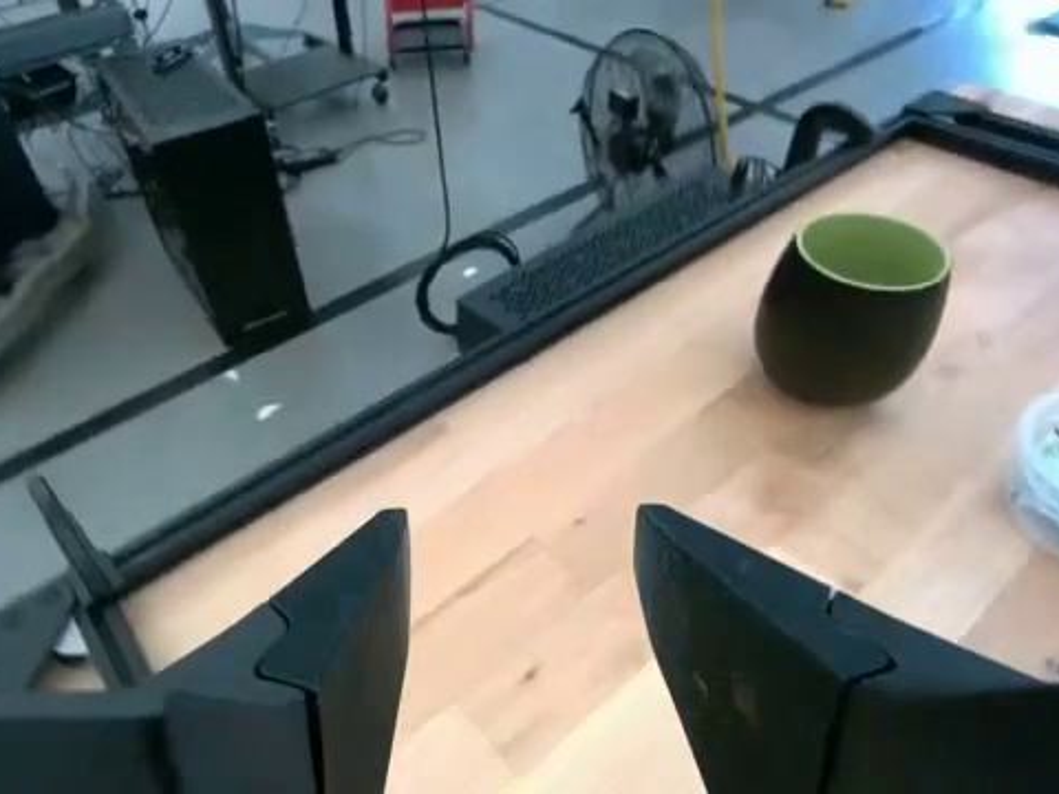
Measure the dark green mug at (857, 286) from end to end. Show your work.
Physical size ≈ 12.4 cm
Endpoints: (818, 404), (881, 218)
Size in the image = sqrt((881 - 818)^2 + (404 - 218)^2) = 196 px
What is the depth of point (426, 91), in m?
3.026
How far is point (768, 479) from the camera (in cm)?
43.8
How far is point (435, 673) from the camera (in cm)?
36.2
